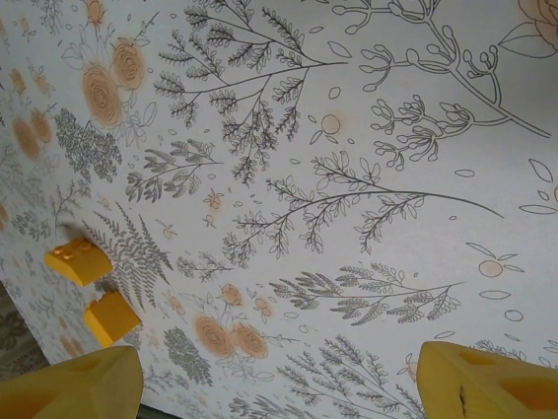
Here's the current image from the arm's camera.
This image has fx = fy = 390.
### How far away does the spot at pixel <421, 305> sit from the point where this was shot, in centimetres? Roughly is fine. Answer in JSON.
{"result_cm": 18}

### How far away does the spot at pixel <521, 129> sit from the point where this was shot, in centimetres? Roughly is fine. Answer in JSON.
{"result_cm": 13}

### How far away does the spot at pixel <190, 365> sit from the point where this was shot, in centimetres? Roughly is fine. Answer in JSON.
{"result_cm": 34}

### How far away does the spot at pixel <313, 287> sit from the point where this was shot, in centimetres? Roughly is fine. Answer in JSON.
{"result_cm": 22}

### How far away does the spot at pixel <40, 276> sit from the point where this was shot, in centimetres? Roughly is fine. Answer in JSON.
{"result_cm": 49}

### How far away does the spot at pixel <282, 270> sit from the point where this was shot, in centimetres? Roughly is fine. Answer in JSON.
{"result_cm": 23}

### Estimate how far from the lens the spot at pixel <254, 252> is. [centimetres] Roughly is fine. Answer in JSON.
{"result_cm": 23}

